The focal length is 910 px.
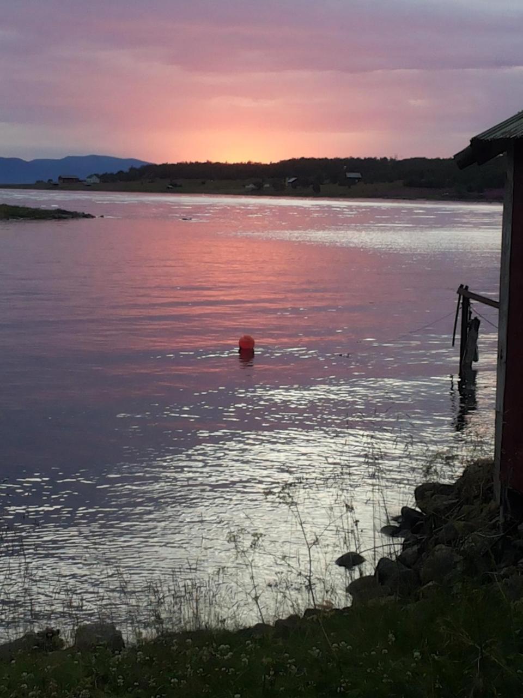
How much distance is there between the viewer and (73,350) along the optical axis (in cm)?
2244

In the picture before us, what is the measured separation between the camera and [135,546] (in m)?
10.5

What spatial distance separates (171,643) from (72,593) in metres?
2.54

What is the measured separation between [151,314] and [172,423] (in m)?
13.3

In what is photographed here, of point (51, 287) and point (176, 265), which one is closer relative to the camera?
point (51, 287)

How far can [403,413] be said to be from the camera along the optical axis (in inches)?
654

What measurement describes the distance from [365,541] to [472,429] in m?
5.60

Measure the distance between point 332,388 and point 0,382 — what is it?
678 centimetres

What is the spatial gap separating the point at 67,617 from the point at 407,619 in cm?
361

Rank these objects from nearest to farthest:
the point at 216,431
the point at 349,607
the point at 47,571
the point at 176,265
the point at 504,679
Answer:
1. the point at 504,679
2. the point at 349,607
3. the point at 47,571
4. the point at 216,431
5. the point at 176,265

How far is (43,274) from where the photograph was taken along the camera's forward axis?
40938 millimetres

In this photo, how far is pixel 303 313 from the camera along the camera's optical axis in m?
30.0

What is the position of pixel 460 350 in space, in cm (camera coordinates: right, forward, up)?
(464, 2131, -4)

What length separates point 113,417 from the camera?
1603cm

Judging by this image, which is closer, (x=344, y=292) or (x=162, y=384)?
(x=162, y=384)

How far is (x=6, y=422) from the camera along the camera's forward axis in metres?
15.5

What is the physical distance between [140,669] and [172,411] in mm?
10206

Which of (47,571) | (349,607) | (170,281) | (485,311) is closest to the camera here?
(349,607)

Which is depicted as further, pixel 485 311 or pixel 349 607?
pixel 485 311

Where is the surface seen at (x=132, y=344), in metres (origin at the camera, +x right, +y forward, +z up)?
(-3.28, 23.23, 0.12)

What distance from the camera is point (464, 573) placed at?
26.1 feet

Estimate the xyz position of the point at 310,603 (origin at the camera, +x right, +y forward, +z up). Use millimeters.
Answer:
(474, 8766, -2448)

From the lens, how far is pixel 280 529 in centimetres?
1100
